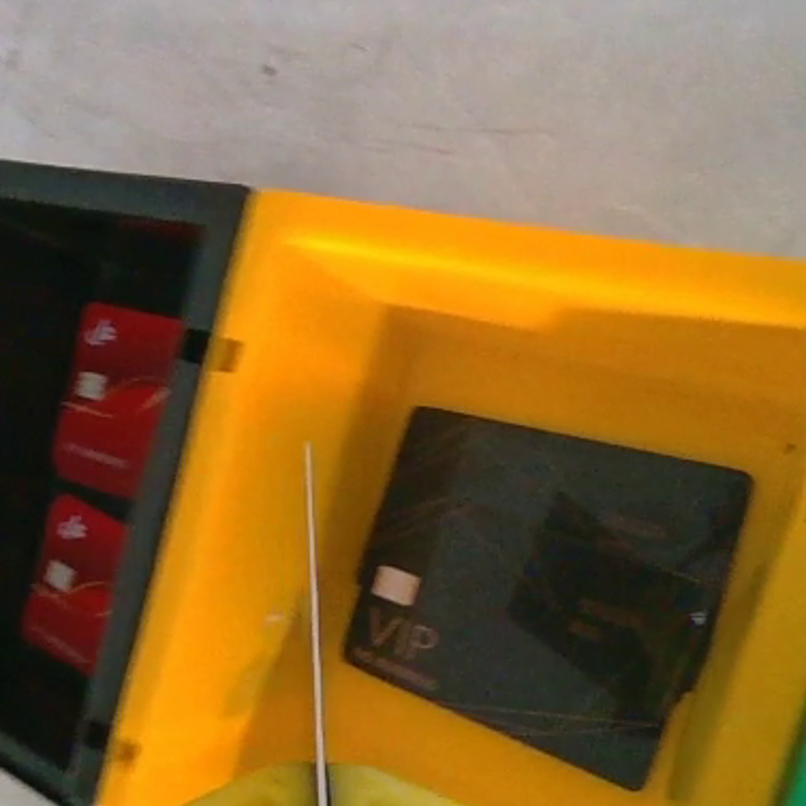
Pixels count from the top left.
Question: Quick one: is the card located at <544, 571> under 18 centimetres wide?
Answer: yes

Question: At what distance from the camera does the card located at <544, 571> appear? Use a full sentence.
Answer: Seen from the camera, the card located at <544, 571> lies at a depth of 0.214 metres.

